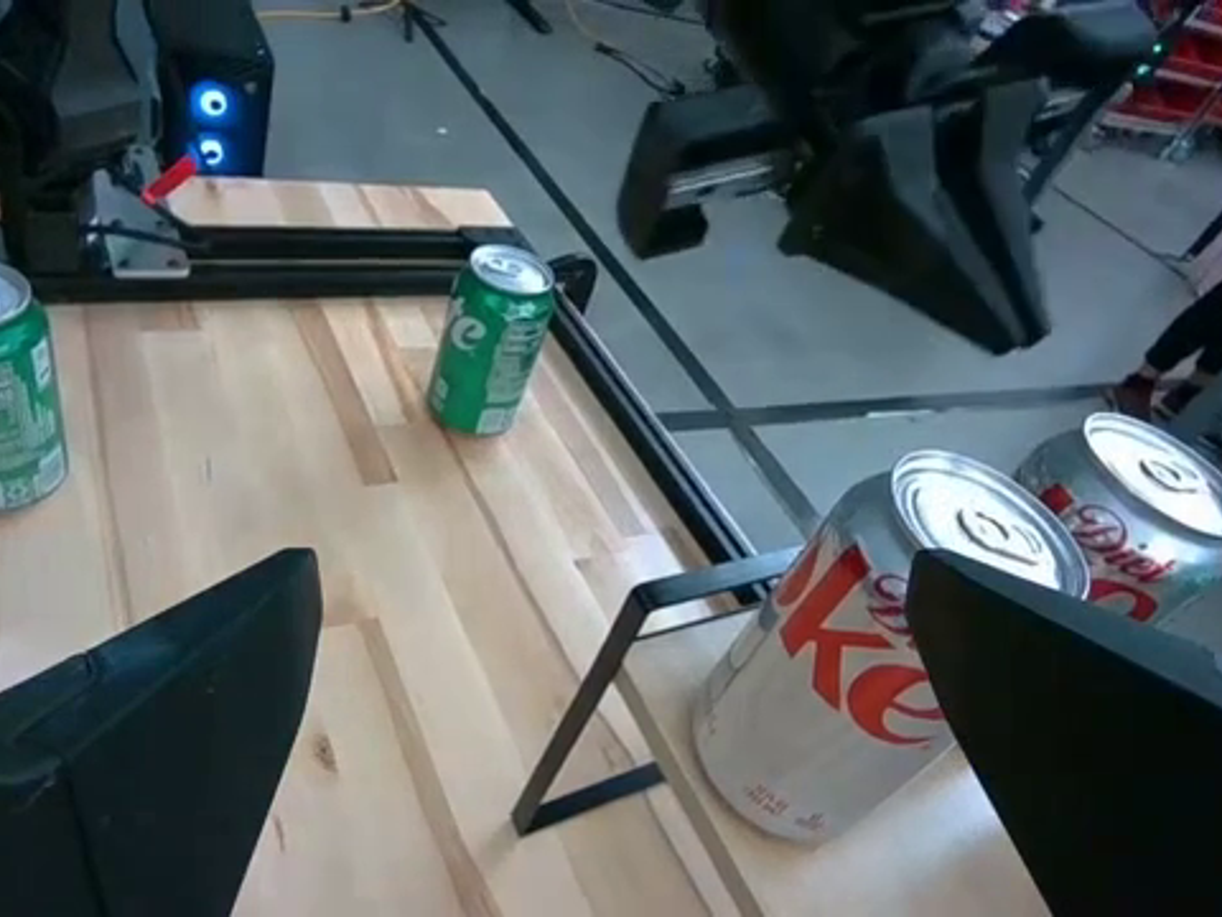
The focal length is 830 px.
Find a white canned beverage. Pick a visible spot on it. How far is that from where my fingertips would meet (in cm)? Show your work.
Where the fingertips would meet: pixel (639, 591), depth ~ 10.9 cm
White canned beverage: pixel (821, 727), depth ~ 22.7 cm
Ahead = object depth - fingertip depth = 22.7 - 10.9 = 11.8 cm
Right of the fingertips ~ 6.2 cm
Down from the fingertips ~ 5.8 cm
Distance = sqrt(ahead**2 + right**2 + down**2) = sqrt(11.8**2 + 6.2**2 + 5.8**2) = 14.5 cm
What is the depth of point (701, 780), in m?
0.27
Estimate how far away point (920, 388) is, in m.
2.53
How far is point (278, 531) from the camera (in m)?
0.47
